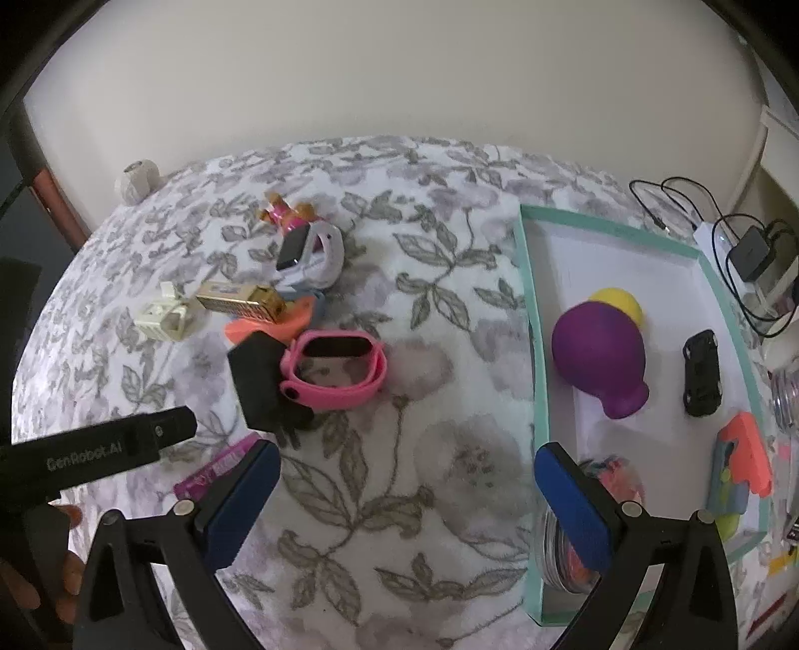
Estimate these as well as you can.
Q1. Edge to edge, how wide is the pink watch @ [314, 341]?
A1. about 6.0 cm

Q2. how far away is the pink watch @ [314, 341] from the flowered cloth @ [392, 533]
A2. about 11.7 cm

